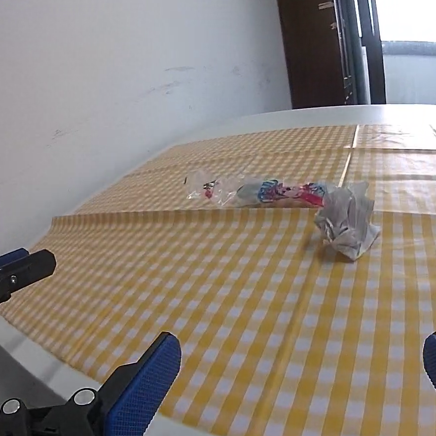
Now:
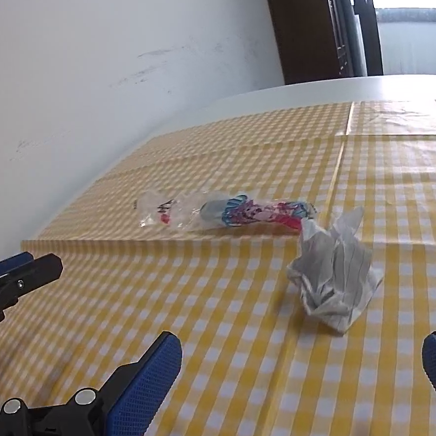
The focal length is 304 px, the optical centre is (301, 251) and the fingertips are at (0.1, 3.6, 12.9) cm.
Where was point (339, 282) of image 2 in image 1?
[351, 222]
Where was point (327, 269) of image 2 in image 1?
[343, 213]
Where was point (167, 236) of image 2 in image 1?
[211, 207]
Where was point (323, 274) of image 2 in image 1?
[340, 217]
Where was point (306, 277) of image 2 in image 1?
[328, 219]
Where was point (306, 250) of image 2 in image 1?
[328, 205]
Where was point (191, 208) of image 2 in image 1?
[230, 189]
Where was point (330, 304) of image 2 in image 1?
[345, 235]
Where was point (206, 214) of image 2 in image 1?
[243, 193]
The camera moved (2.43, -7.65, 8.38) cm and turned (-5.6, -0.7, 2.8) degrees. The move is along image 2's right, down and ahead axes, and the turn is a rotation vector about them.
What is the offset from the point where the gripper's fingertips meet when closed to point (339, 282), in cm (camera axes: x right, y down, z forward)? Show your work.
Match in image 1: (351, 222)
Lens distortion: small
With the camera's turn undone = (351, 222) rotated by (5.6, 0.7, -2.8) degrees = (353, 189)
Parallax in y = 189 - 282 = -93 px
Pixels from centre = 189 - 251 = -62 px
Depth = (focal length * move down - pixels from centre * move ahead) / parallax = (304 * (-7.65) - (-62) * 8.38) / (-93) = (-2325.6 - (-519.56)) / (-93) = -1806.04 / (-93) = 19.4 cm
Right of the camera = (x - centre x) * depth / focal length = (339 - 301) * 19.4 / 304 = 2.4 cm
Down from the camera = (y - centre y) * depth / focal length = (282 - 251) * 19.4 / 304 = 2.0 cm
Offset = (right, down, depth) - fingertips = (2.4, 2.0, 19.4) - (0.1, 3.6, 12.9) = (2.3, -1.6, 6.5) cm
If I closed now, would that point be between the fingertips? no
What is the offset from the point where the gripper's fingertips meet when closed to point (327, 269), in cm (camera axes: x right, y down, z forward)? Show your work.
Match in image 1: (343, 213)
Lens distortion: small
With the camera's turn undone = (343, 213) rotated by (5.6, 0.7, -2.8) degrees = (345, 180)
Parallax in y = 180 - 269 = -89 px
Pixels from centre = 180 - 251 = -71 px
Depth = (focal length * move down - pixels from centre * move ahead) / parallax = (304 * (-7.65) - (-71) * 8.38) / (-89) = (-2325.6 - (-594.98)) / (-89) = -1730.62 / (-89) = 19.4 cm
Right of the camera = (x - centre x) * depth / focal length = (327 - 301) * 19.4 / 304 = 1.7 cm
Down from the camera = (y - centre y) * depth / focal length = (269 - 251) * 19.4 / 304 = 1.1 cm
Offset = (right, down, depth) - fingertips = (1.7, 1.1, 19.4) - (0.1, 3.6, 12.9) = (1.6, -2.5, 6.5) cm
If I closed now, would that point be between the fingertips? no
